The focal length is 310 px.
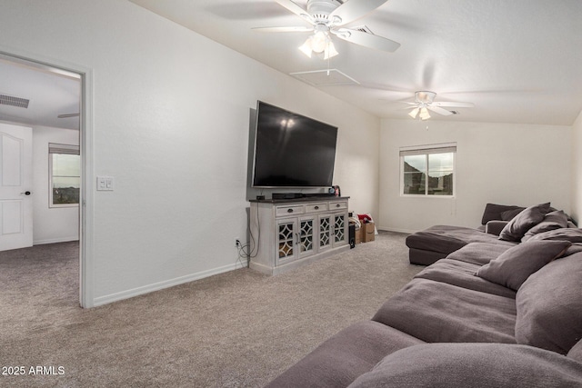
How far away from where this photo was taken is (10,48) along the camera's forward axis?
85.1 inches

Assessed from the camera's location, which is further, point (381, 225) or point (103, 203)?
point (381, 225)

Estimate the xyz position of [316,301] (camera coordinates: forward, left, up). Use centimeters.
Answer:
(273, -23, -95)

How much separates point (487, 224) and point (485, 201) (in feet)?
5.24

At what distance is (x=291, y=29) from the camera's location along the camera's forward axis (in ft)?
7.79

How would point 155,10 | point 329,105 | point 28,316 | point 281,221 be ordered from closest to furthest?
point 28,316 < point 155,10 < point 281,221 < point 329,105

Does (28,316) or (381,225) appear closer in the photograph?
(28,316)

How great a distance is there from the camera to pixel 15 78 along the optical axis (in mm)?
3582

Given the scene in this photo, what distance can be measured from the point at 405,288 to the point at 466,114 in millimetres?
4486

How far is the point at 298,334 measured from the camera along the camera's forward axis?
6.97ft

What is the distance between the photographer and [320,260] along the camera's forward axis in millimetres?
4199

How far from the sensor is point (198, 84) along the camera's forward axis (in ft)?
10.8

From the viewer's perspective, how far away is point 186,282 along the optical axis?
10.5 ft

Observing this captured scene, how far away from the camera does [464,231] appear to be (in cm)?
437

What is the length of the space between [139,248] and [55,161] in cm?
440

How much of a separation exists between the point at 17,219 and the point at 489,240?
6.94m

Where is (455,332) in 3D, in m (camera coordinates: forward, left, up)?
(1.25, -0.67, -0.56)

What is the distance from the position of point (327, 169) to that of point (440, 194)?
2.82m

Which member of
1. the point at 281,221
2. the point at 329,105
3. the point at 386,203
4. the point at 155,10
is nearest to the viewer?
the point at 155,10

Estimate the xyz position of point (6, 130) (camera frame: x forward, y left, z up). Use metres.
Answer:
(4.94, 4.57, 1.02)

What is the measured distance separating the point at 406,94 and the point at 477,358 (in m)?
4.56

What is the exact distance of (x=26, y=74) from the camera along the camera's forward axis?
3.49m

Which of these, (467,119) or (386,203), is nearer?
(467,119)
